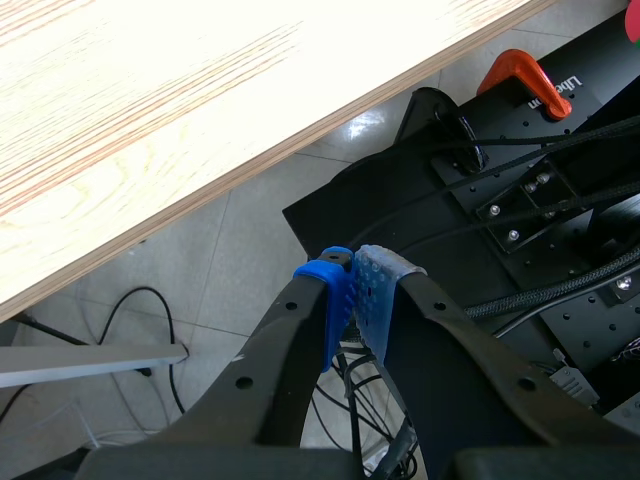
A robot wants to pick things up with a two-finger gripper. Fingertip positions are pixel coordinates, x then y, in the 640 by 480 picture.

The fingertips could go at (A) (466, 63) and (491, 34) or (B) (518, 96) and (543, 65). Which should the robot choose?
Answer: B

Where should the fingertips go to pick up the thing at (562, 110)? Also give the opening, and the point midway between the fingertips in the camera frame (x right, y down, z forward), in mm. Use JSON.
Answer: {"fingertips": [[512, 97], [548, 66]], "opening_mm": 55, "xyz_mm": [227, -183, 427]}

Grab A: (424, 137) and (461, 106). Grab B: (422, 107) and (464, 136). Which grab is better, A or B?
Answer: A

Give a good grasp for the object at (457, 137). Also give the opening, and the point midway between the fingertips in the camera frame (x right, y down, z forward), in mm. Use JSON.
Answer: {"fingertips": [[426, 142], [482, 132]], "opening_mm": 61, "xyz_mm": [140, -119, 419]}

